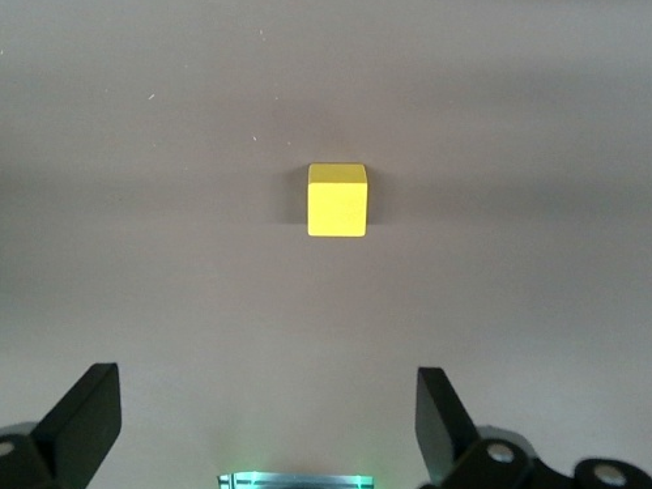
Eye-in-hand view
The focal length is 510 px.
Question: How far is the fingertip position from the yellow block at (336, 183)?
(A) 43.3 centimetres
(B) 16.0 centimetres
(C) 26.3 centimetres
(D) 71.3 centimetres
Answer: C

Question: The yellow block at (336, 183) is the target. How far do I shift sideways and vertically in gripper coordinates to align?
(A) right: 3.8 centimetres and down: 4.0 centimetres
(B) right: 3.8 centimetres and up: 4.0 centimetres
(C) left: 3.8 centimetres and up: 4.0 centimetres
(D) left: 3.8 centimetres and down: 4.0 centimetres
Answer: B

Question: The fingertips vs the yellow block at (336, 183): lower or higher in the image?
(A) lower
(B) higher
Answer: A

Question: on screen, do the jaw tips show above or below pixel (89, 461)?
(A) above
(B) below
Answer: A

